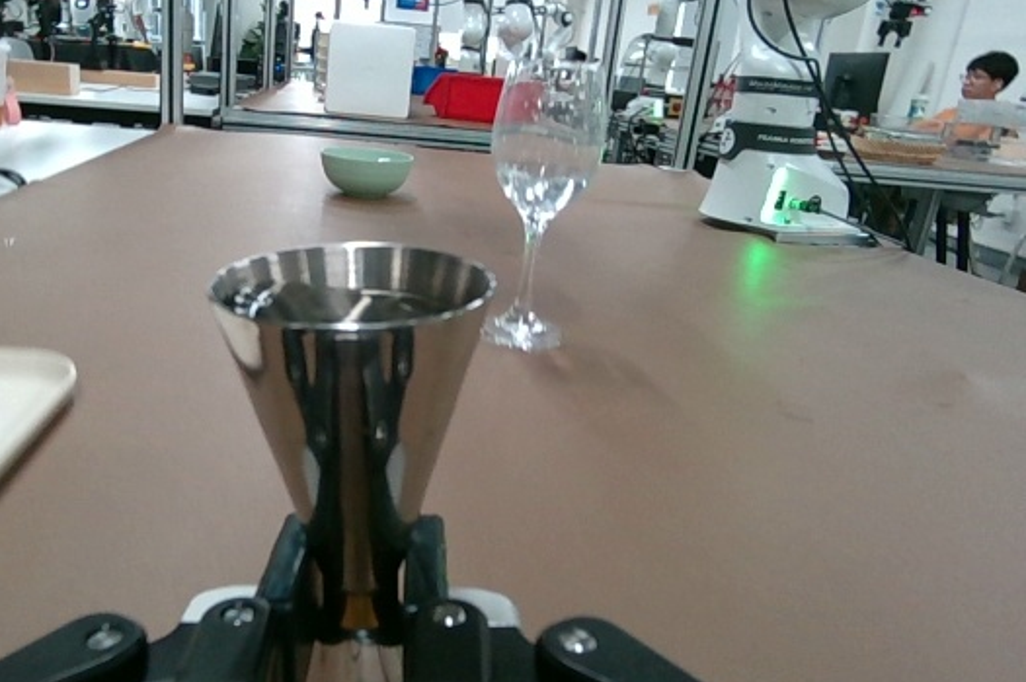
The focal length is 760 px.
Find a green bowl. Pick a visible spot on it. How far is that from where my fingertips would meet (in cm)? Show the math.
Where the fingertips would meet: at (360, 588), depth ≈ 16.4 cm
Green bowl: at (359, 172), depth ≈ 103.3 cm
Ahead = object depth − fingertip depth = 103.3 − 16.4 = 86.9 cm
Right of the fingertips ≈ -5.5 cm
Down from the fingertips ≈ -24.1 cm
Distance = √(ahead² + right² + down²) = √(86.9² + (-5.5)² + (-24.1)²) = 90.3 cm
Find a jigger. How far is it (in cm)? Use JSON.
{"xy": [352, 338], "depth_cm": 10.5}
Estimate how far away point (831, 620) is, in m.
0.284
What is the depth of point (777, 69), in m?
1.012
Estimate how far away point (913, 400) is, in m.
0.505
